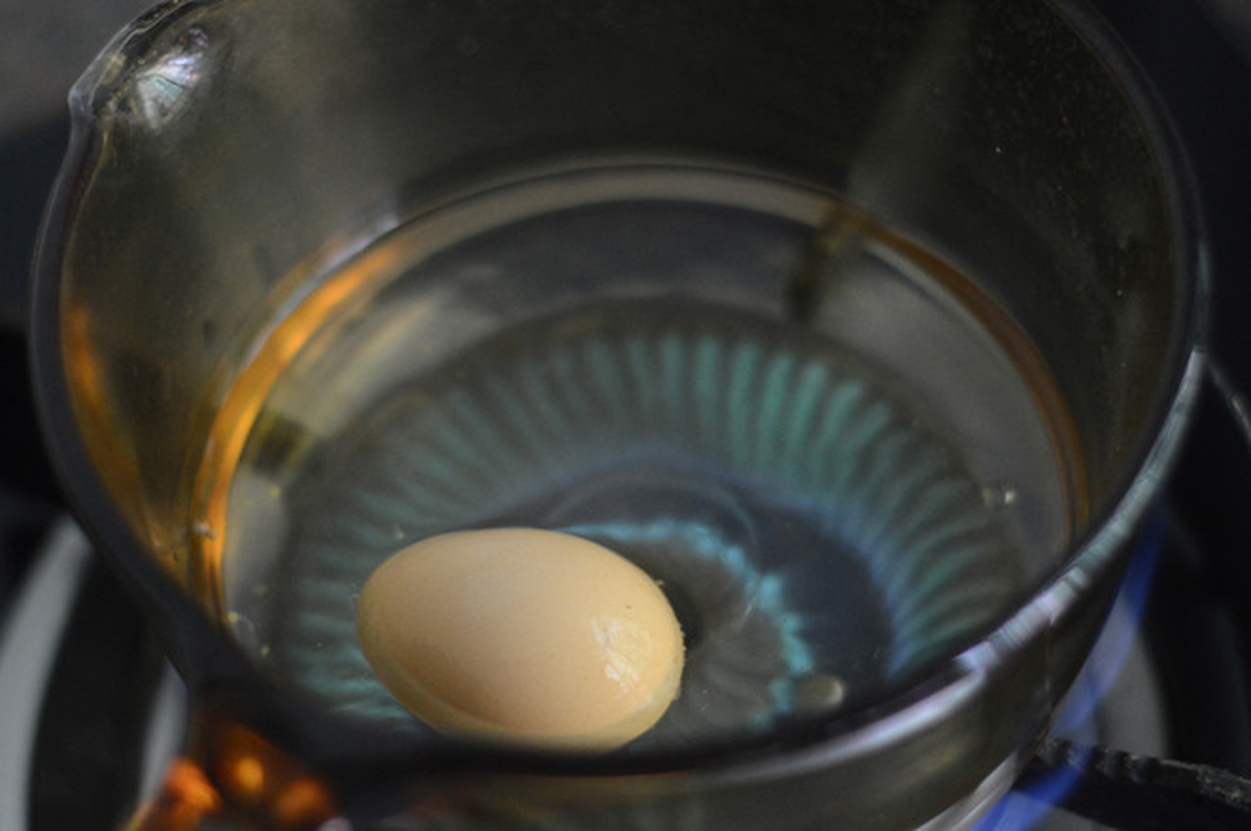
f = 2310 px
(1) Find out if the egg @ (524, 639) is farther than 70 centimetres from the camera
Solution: No.
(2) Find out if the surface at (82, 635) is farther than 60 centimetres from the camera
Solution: No.
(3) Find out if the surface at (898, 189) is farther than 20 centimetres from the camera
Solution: Yes.
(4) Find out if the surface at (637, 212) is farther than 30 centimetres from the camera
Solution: Yes.
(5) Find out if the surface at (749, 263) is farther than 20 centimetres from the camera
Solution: Yes.
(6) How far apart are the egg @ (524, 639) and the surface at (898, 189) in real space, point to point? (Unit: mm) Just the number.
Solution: 132
